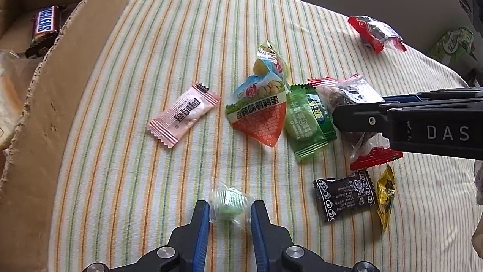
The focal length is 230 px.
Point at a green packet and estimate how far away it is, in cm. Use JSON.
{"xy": [307, 139], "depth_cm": 15.2}
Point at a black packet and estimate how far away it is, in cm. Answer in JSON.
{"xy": [353, 190], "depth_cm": 14.0}
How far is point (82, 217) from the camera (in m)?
0.110
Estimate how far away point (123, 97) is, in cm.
14.5
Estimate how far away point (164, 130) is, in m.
0.139
